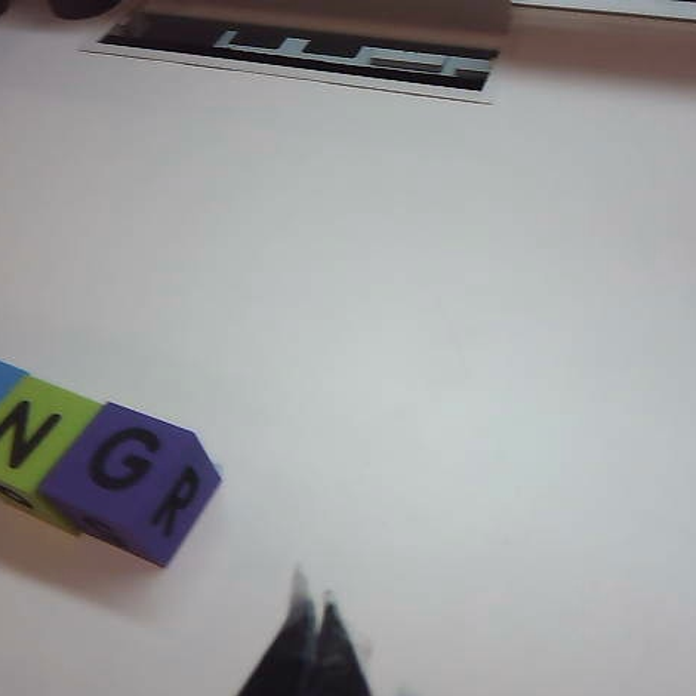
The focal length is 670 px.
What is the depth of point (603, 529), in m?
0.321
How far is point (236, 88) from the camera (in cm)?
57.8
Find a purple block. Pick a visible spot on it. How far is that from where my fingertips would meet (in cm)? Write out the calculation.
Where the fingertips would meet: pixel (315, 615), depth ≈ 9.6 cm
Purple block: pixel (135, 482), depth ≈ 29.8 cm
Ahead = object depth - fingertip depth = 29.8 - 9.6 = 20.2 cm
Right of the fingertips ≈ -9.8 cm
Down from the fingertips ≈ 2.0 cm
Total distance = sqrt(ahead^2 + right^2 + down^2) = sqrt(20.2^2 + (-9.8)^2 + 2.0^2) = 22.5 cm
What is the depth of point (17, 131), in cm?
56.3
